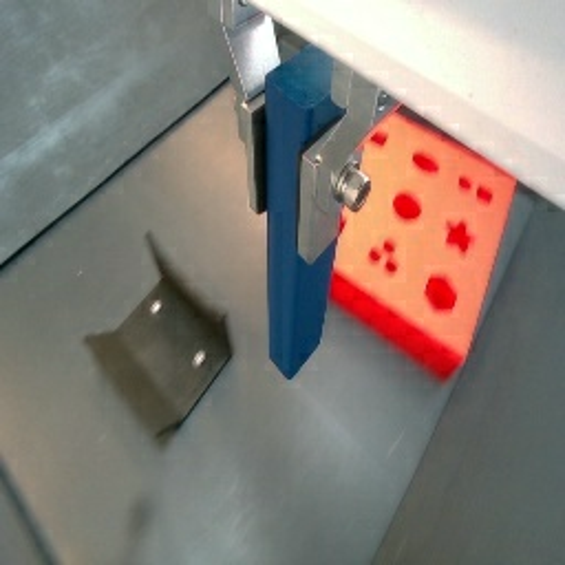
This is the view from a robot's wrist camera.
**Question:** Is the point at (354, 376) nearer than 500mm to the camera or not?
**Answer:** Yes

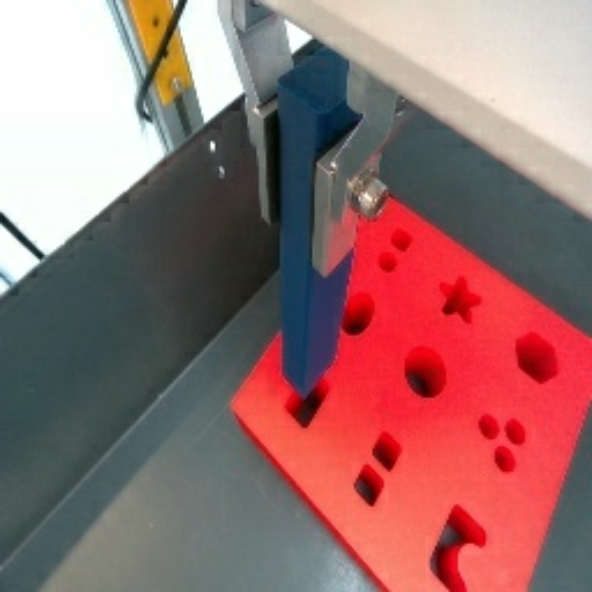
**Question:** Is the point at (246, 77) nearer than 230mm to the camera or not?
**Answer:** Yes

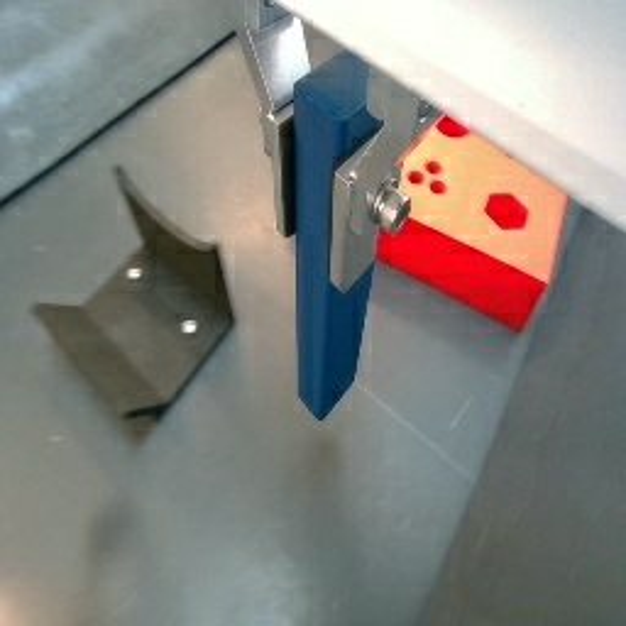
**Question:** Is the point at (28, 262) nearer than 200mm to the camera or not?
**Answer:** No

